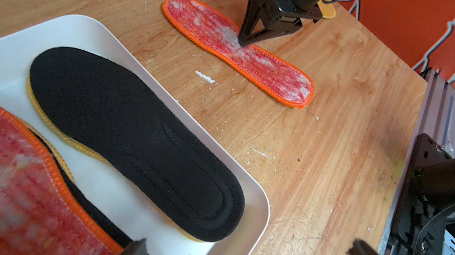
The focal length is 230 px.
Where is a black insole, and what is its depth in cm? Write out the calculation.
Position in the image: (92, 97)
Opposite edges: (39, 55), (240, 218)
Size in the image = √((240 - 39)² + (218 - 55)²) = 259 px
Real size ≈ 23.5 cm
Distance = focal length · real size / size in the image = 230 · 23.5 / 259 = 20.9 cm
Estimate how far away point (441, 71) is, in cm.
50.7
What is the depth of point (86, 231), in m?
0.166
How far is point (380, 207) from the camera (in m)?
0.300
